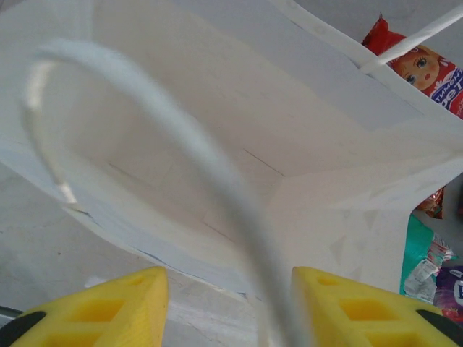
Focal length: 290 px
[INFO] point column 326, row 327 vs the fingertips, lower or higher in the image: lower
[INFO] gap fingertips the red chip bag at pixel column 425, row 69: 34.9cm
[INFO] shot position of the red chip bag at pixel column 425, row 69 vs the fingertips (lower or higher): higher
